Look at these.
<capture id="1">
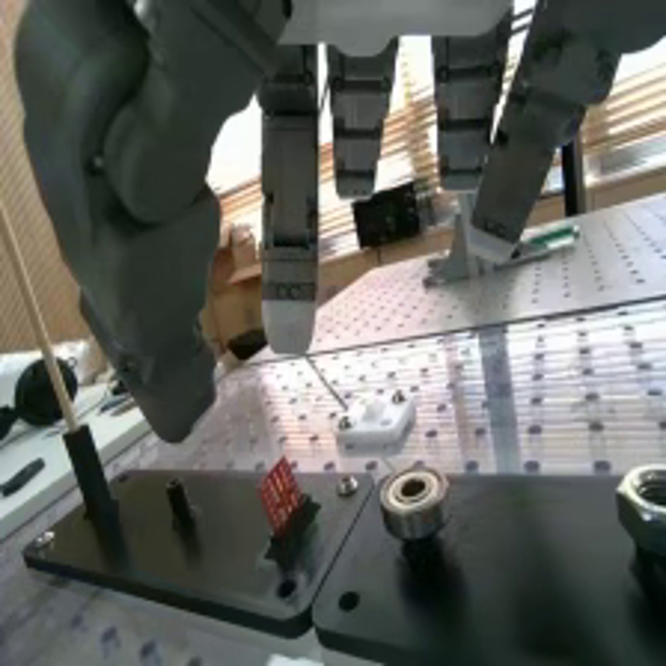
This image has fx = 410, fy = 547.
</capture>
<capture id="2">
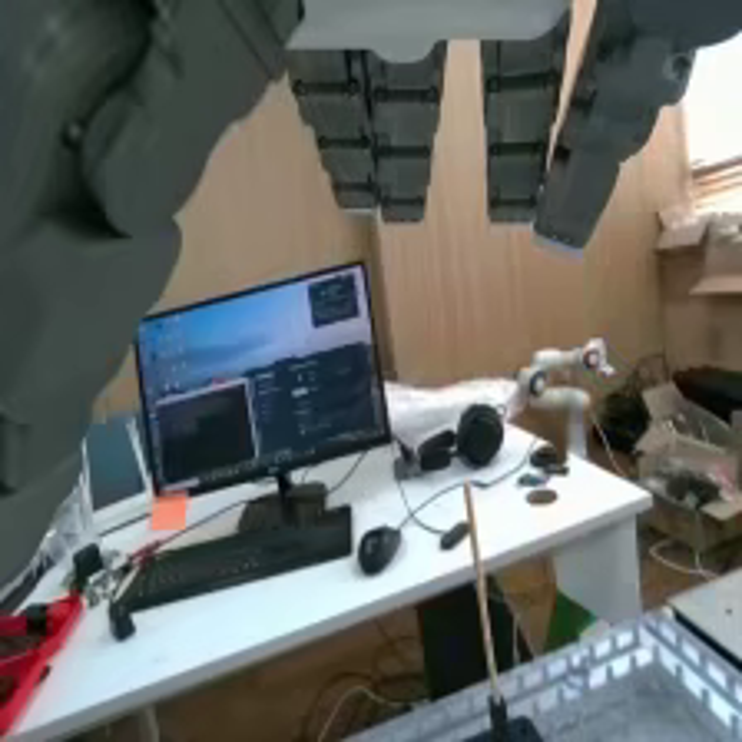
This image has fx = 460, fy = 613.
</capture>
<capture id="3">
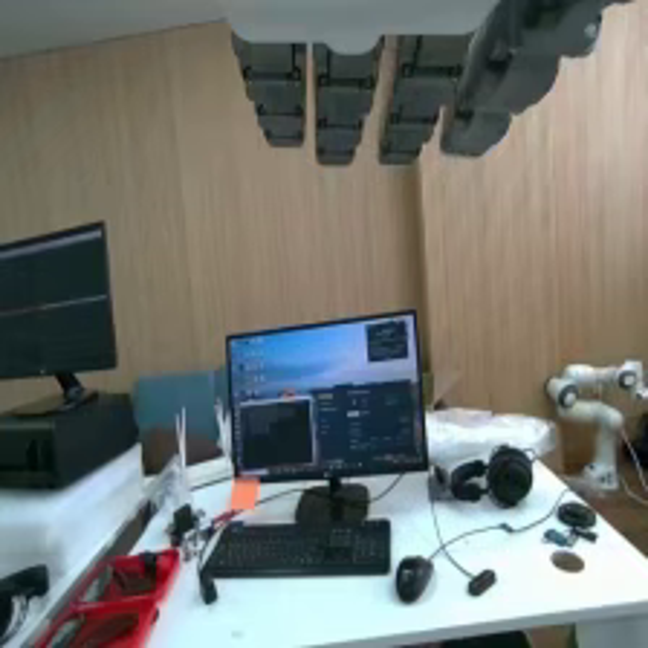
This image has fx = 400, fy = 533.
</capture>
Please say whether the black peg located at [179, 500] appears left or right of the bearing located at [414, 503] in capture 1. Left.
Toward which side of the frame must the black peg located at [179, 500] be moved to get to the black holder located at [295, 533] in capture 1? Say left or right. Right.
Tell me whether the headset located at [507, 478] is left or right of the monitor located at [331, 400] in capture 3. Right.
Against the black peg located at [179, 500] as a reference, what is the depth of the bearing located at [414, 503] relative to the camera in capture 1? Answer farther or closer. Closer.
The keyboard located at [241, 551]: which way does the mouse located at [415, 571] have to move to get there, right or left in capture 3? Left.
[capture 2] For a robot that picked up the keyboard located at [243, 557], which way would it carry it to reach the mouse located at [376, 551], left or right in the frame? Right.
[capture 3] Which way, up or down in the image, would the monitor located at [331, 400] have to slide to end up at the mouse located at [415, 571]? Down.
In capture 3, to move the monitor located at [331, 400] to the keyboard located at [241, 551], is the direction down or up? Down.
